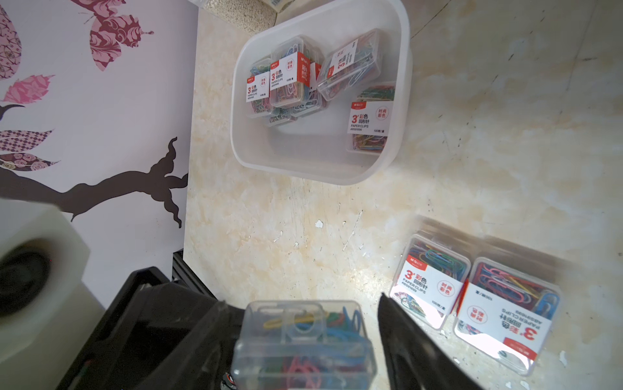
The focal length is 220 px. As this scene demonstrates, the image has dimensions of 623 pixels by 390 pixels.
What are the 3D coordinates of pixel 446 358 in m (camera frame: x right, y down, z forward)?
(0.040, 0.045, 0.062)

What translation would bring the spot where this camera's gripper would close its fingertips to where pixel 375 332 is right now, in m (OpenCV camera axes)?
(0.085, 0.111, 0.167)

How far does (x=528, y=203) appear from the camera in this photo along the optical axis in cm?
17.6

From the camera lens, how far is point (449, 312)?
193mm

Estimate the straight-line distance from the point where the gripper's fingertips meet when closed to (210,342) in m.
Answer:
0.039

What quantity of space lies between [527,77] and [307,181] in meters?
0.240

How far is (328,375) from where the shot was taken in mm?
76

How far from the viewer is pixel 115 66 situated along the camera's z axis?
484 millimetres

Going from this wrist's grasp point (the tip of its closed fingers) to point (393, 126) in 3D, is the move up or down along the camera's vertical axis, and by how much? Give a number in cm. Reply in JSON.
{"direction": "up", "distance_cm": 9.8}

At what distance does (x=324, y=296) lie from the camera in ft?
1.016

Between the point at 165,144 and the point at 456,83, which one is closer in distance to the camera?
the point at 456,83

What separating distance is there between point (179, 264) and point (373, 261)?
59.4 cm

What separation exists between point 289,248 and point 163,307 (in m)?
0.247

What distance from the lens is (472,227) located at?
200mm

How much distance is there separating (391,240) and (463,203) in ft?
0.257

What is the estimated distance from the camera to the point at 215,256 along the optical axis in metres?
0.505

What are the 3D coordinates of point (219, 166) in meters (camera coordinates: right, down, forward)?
(-0.187, -0.045, 0.480)

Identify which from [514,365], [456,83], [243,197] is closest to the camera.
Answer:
[514,365]

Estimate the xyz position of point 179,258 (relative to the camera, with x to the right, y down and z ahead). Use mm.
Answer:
(-369, 192, 643)

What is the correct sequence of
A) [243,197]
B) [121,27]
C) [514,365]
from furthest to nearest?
[121,27], [243,197], [514,365]

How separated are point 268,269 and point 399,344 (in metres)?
0.333

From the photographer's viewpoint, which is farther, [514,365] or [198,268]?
[198,268]

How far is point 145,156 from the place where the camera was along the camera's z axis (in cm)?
55.9

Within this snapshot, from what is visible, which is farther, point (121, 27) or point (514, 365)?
point (121, 27)

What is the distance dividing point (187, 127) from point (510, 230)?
2.257 ft

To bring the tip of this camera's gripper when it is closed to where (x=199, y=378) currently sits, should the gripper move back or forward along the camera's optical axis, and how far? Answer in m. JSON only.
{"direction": "back", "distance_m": 0.025}

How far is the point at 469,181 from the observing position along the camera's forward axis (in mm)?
200
